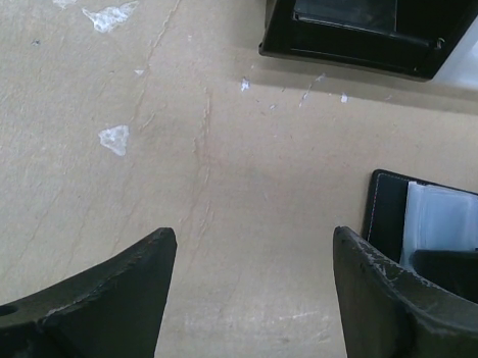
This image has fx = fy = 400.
Along where the gripper points, the separation between its tips and the card holder at (387, 212) is 84 millimetres.
Measured sideways from the fingers, the position of the card holder at (387, 212) is 88 millimetres to the right.
